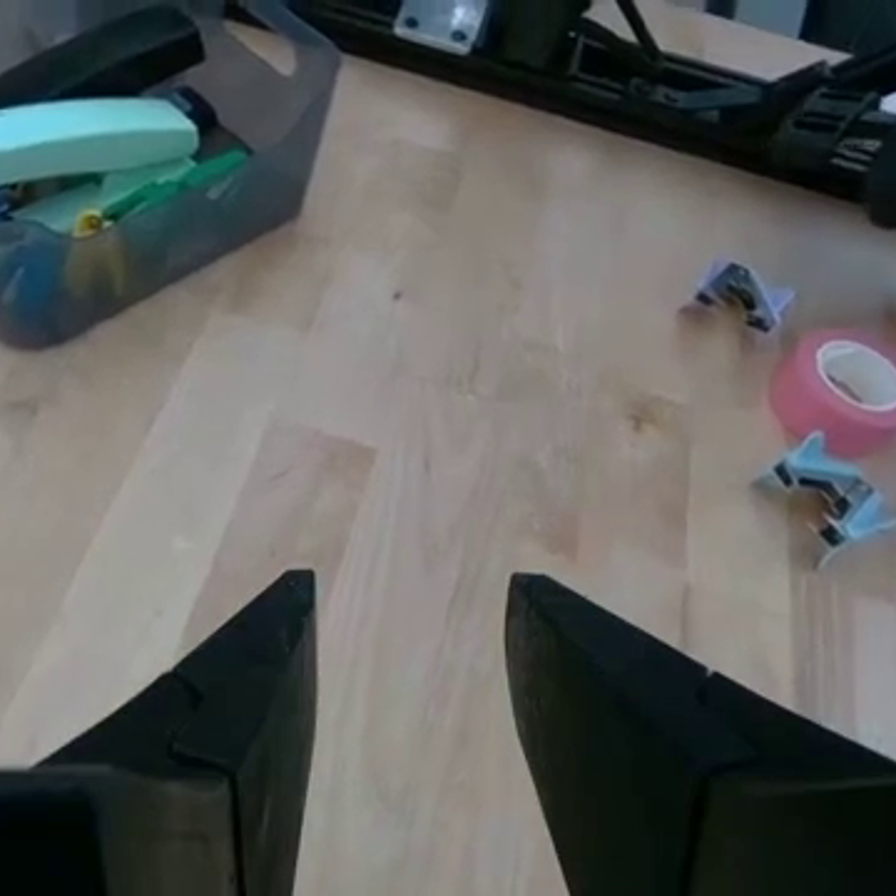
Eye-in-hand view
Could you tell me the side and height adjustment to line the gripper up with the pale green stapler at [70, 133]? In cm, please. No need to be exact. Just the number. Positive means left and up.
[13, 7]

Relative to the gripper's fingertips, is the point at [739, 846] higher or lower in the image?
lower

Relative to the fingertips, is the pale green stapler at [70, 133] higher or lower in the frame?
higher

